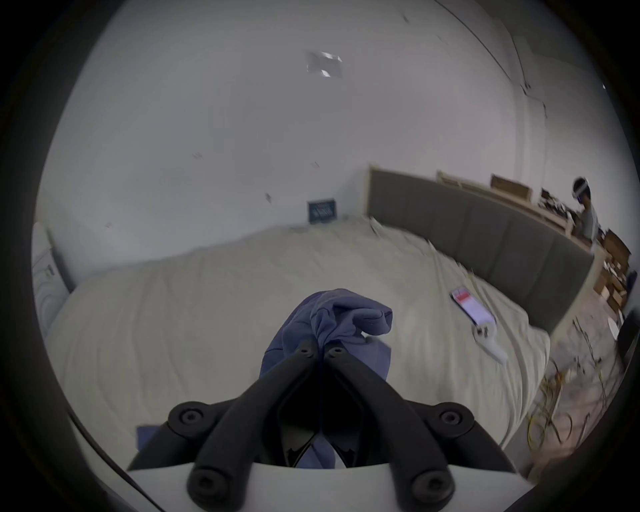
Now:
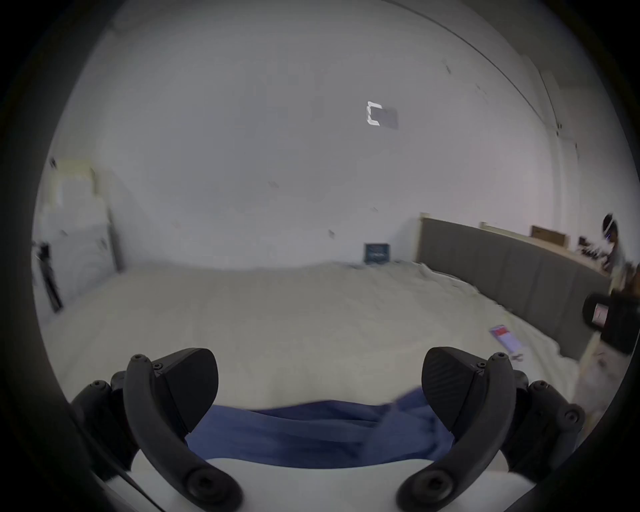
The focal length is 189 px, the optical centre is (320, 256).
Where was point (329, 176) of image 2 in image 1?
[258, 132]
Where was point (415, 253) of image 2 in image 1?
[364, 206]
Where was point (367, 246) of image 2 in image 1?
[310, 205]
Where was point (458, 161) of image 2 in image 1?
[411, 107]
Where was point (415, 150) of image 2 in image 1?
[360, 95]
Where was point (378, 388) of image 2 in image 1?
hidden
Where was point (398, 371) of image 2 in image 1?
hidden
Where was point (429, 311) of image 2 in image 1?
[380, 278]
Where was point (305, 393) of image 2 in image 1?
hidden
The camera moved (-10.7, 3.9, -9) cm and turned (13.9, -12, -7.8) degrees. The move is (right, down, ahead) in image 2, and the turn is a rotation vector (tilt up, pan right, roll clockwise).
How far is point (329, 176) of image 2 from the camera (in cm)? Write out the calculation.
In image 1: (258, 132)
Lens distortion: too large to triangulate
Estimated depth ≈ 102.7 cm
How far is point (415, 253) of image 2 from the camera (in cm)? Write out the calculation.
In image 1: (364, 206)
Lens distortion: too large to triangulate
Estimated depth ≈ 118.9 cm
